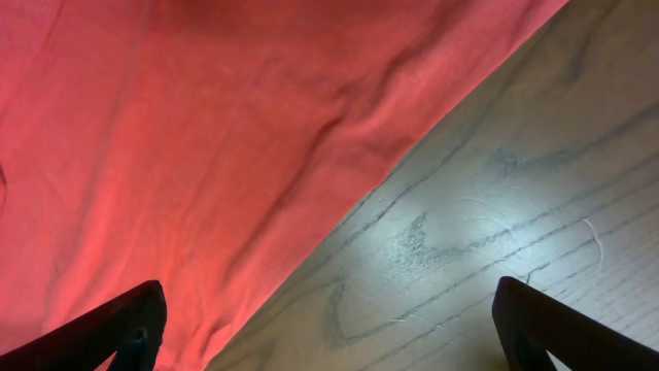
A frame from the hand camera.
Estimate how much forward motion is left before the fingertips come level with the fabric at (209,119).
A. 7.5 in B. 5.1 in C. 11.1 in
B
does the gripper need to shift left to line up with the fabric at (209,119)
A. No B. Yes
B
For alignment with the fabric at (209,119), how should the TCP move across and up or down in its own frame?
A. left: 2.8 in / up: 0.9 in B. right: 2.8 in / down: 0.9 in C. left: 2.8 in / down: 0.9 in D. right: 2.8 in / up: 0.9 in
A
